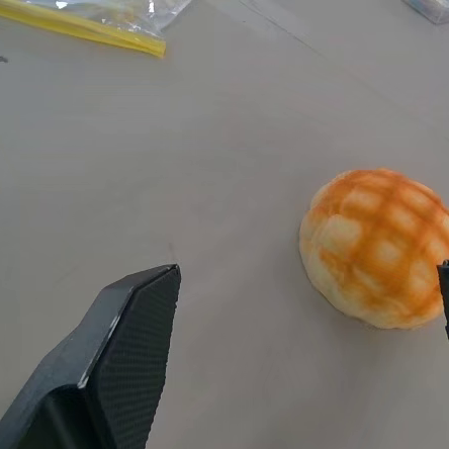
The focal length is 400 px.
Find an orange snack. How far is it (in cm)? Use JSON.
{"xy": [376, 232], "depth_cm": 18.3}
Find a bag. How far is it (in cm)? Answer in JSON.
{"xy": [131, 24], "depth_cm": 30.6}
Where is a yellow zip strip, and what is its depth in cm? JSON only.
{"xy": [62, 22], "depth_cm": 27.3}
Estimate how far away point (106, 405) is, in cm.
6.2
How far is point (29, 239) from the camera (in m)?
0.181
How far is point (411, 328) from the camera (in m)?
0.196
